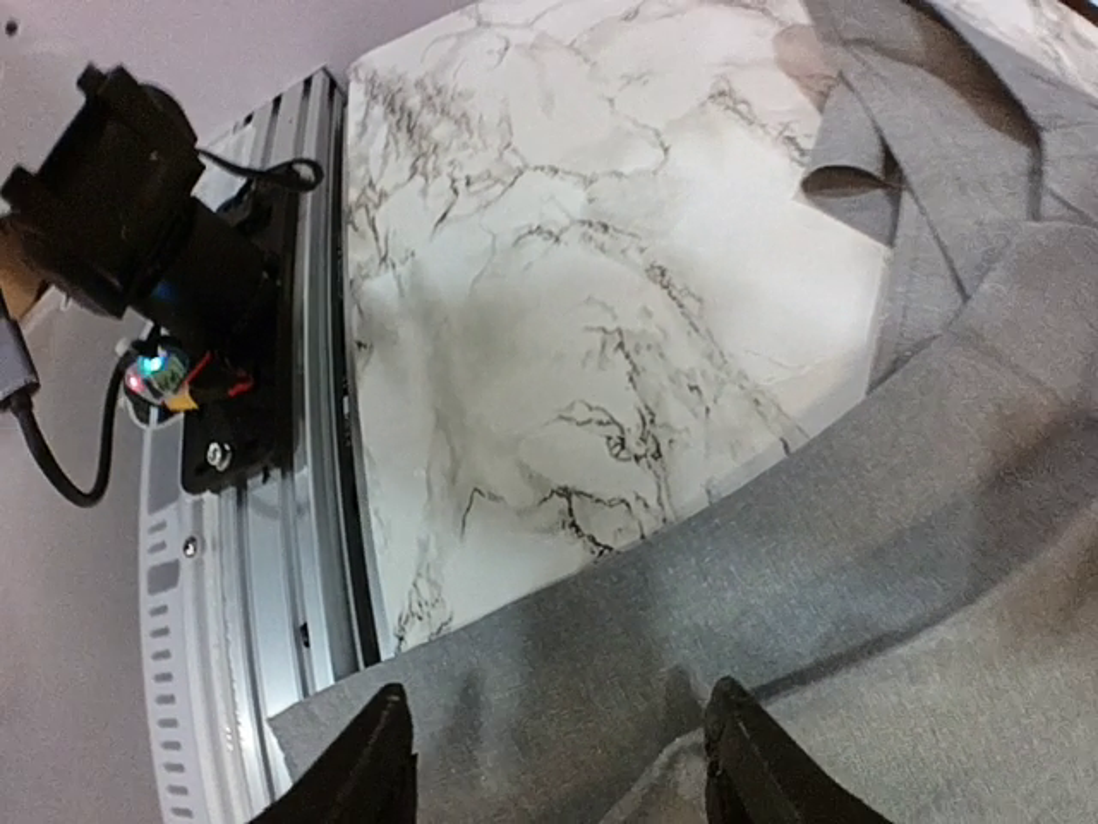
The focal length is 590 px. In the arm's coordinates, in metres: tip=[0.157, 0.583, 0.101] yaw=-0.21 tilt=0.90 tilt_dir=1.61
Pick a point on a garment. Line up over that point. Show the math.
Garment: pixel (951, 490)
Spot straight below the gripper: (621, 693)
Error right in the image ≈ 0.091 m
Error up in the image ≈ 0.040 m
Image right, in the arm's axes = (cos(yaw), sin(yaw)) = (cos(-0.21), sin(-0.21)) = (0.978, -0.208)
Image up, in the arm's axes = (-sin(yaw), cos(yaw)) = (0.208, 0.978)
Move = error right × image right + error up × image up = 0.091 × (0.978, -0.208) + 0.040 × (0.208, 0.978) = (0.097, 0.020) m
Goal = tip + move = (0.157, 0.583) + (0.097, 0.020) = (0.254, 0.603) m
Length of the move = √(0.097² + 0.020²) = 0.099 m
Already lined up (within 0.02 m)? 0.099 ≥ 0.02, so no
